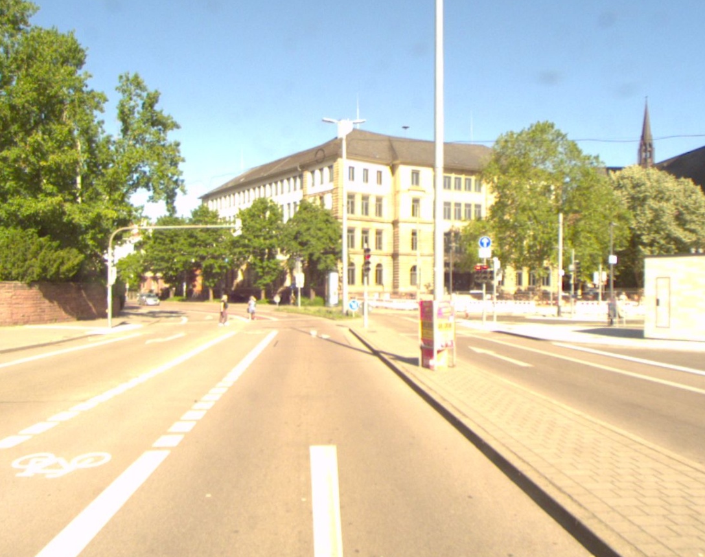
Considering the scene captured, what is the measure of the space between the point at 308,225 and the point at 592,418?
199ft

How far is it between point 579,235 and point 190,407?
66061mm

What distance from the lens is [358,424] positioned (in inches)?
297

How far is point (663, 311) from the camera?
20.4 meters

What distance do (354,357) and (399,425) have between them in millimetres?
7852

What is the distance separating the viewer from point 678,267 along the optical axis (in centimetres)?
2012

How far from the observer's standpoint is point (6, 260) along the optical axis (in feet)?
96.5

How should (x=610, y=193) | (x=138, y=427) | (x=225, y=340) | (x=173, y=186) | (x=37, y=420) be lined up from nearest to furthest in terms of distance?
(x=138, y=427) → (x=37, y=420) → (x=225, y=340) → (x=173, y=186) → (x=610, y=193)

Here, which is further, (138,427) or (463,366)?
(463,366)

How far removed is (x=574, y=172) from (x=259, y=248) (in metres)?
39.0

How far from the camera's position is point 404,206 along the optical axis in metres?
81.0

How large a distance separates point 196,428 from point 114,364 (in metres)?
8.33

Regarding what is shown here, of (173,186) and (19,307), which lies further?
(173,186)

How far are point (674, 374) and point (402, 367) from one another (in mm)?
5870

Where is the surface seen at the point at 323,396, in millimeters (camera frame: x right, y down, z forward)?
(-518, 1949, 9616)

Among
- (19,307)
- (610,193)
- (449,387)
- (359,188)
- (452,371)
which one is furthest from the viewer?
(359,188)

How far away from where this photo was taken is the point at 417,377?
10.7 m

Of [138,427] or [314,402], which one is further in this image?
[314,402]

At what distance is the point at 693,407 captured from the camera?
8953 millimetres

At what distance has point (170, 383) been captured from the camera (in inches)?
447

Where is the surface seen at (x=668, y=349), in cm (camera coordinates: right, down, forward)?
(896, 207, 1761)

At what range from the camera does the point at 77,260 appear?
30692mm

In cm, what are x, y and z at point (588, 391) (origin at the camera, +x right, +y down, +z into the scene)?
(391, 191, 1019)
